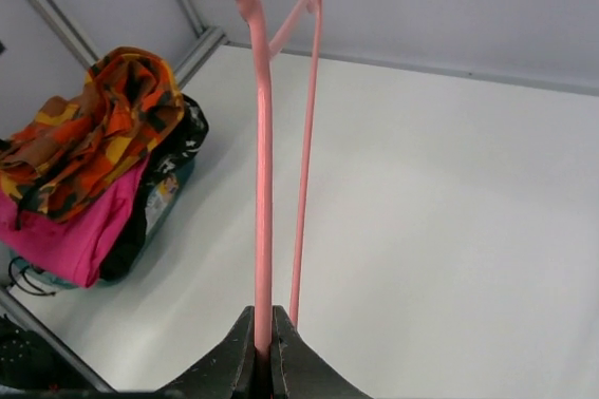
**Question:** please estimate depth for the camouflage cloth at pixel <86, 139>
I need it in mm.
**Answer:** I'd estimate 566 mm.

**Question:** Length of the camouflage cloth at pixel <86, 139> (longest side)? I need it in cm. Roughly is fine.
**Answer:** Looks like 29 cm.

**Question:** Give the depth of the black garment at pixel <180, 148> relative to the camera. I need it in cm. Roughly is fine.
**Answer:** The camera is 64 cm from the black garment at pixel <180, 148>.

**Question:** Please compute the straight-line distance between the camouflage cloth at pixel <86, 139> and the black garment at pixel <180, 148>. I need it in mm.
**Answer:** ~136 mm

